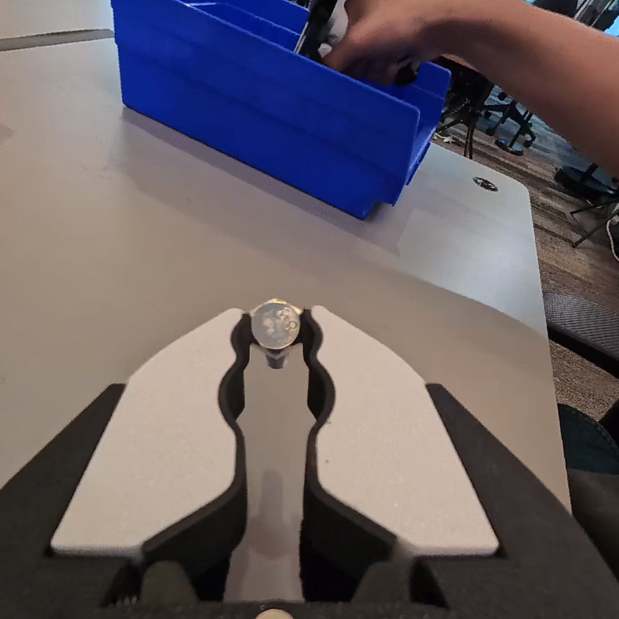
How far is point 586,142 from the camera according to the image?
1.282 ft

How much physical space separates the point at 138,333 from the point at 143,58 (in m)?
0.289

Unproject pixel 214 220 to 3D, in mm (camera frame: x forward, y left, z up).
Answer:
(328, 75, 66)

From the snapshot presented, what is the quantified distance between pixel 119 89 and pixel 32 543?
1.636 ft

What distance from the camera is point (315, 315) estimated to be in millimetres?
120

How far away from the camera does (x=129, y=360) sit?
0.208 m

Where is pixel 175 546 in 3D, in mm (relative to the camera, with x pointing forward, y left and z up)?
(60, 21, -36)

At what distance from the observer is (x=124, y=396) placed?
0.283 feet

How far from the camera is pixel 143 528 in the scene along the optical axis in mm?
60

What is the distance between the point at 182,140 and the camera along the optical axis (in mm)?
409

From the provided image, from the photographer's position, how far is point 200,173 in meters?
0.374

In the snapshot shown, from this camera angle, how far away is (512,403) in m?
0.283

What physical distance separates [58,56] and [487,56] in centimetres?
43.1

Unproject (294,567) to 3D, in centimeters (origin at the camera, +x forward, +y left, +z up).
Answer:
(16.2, 0.7, -10.4)

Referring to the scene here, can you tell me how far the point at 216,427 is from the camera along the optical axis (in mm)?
80
